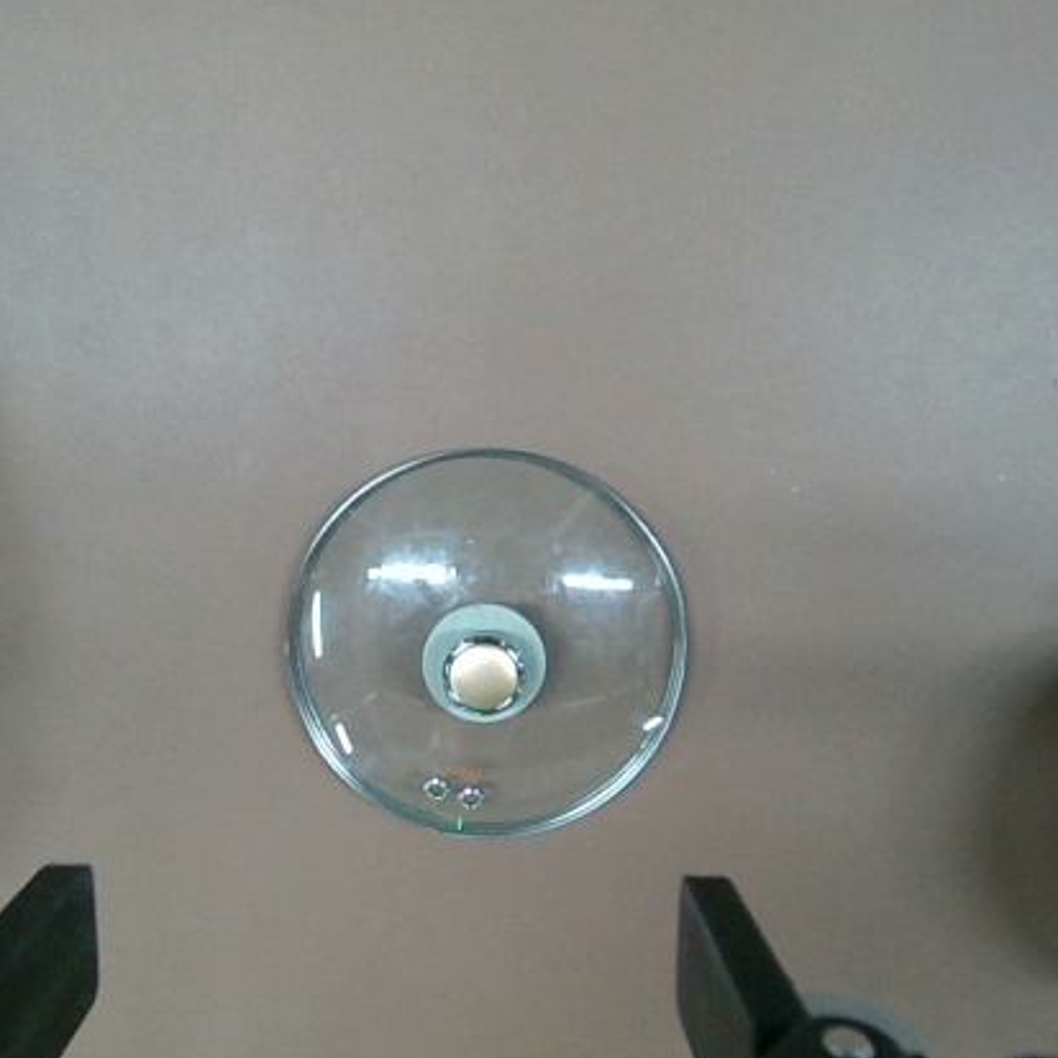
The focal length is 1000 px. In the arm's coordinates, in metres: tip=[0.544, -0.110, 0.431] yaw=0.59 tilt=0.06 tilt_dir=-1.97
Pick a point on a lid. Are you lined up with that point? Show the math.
Lid: at (485, 608)
Spot straight below the gripper: (468, 571)
Offset right in the picture: about 0.011 m
Offset up in the picture: about -0.018 m
Picture right, in the arm's axes = (cos(yaw), sin(yaw)) = (cos(0.59), sin(0.59)) = (0.831, 0.556)
Picture up, in the arm's axes = (-sin(yaw), cos(yaw)) = (-0.556, 0.831)
Move = offset right * picture right + offset up * picture up = 0.011 * (0.831, 0.556) + (-0.018) * (-0.556, 0.831) = (0.019, -0.009) m
New position = tip + move = (0.544, -0.110) + (0.019, -0.009) = (0.563, -0.119) m
Length of the move = sqrt(0.019^2 + (-0.009)^2) = 0.021 m
Lined up (within 0.02 m)? 0.021 >= 0.02, so no
